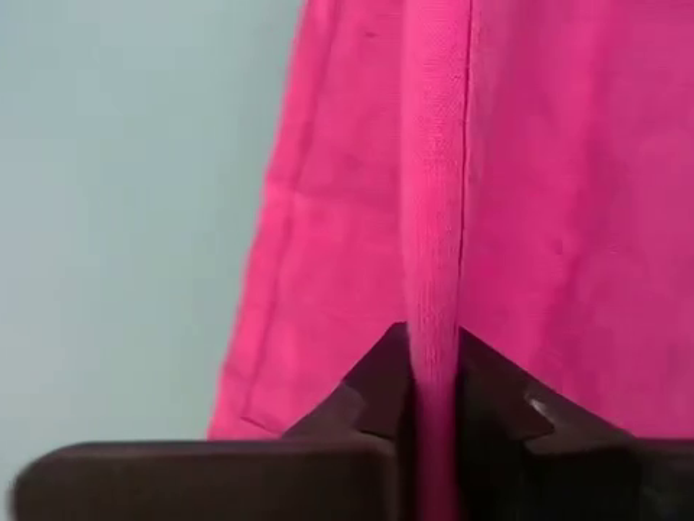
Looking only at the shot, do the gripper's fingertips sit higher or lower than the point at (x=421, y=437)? Higher
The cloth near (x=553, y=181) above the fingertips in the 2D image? Yes
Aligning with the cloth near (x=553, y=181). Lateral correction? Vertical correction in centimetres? 5.1 centimeters right, 2.6 centimeters up
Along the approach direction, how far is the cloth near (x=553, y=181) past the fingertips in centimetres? Roughly 7.0 centimeters
